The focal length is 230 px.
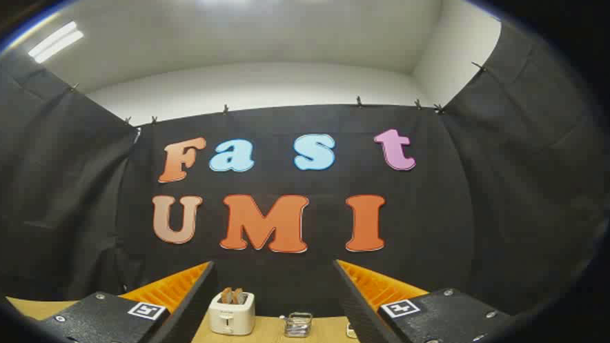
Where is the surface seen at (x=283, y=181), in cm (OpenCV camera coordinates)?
(-9.3, 5.2, 100.1)

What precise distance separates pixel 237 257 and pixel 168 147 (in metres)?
0.774

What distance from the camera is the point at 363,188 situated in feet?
3.273

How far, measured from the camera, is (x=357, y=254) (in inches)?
34.88

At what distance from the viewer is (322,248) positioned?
0.894 meters

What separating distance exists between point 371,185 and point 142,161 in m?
1.218

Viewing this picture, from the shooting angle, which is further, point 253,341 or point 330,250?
point 330,250

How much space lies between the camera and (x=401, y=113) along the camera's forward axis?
46.21 inches

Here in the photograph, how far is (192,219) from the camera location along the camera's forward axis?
0.926 m

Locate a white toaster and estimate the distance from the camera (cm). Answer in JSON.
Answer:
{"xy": [232, 313], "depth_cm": 57.2}

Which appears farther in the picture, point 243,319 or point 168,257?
point 168,257

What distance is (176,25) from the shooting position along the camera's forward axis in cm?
130.0

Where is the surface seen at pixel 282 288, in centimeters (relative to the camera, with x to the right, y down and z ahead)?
(-7.6, 55.7, 82.4)

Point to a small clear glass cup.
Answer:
(297, 323)

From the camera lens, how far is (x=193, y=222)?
0.919 meters

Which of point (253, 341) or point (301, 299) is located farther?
point (301, 299)

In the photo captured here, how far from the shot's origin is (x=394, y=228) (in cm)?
93.1

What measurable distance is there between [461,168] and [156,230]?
65.48 inches

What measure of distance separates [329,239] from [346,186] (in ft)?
0.909
